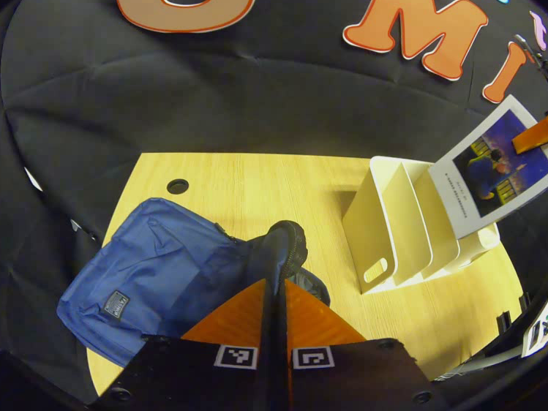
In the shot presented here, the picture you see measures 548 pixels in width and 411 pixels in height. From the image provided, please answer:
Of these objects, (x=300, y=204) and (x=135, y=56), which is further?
(x=300, y=204)

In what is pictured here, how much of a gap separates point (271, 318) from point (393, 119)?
644 mm

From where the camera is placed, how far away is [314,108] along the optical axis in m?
0.503

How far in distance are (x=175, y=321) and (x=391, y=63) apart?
0.669 meters

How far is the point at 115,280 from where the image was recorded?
0.906 ft

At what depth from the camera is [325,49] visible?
0.347m

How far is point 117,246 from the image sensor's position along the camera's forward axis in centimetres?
30.5

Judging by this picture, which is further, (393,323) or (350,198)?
(350,198)

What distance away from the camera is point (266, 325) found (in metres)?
0.094

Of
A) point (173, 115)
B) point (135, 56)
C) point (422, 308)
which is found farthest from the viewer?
point (173, 115)

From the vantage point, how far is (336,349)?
6.8 cm

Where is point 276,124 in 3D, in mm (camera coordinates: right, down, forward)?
(6, -228, 549)

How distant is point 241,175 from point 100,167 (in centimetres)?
42.0

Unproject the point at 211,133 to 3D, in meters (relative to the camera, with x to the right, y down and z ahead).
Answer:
(-0.163, -0.209, 0.560)

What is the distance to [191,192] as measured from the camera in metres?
0.537

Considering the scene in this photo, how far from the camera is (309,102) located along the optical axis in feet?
1.583

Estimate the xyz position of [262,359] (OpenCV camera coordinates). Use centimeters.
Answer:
(-0.4, 6.3, 6.7)

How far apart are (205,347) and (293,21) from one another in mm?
479

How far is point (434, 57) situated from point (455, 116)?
290mm

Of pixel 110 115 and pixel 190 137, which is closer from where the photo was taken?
pixel 110 115

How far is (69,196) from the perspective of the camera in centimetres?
52.8

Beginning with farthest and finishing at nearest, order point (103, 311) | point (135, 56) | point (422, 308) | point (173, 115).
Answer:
point (173, 115) → point (422, 308) → point (135, 56) → point (103, 311)

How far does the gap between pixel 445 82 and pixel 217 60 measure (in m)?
0.563
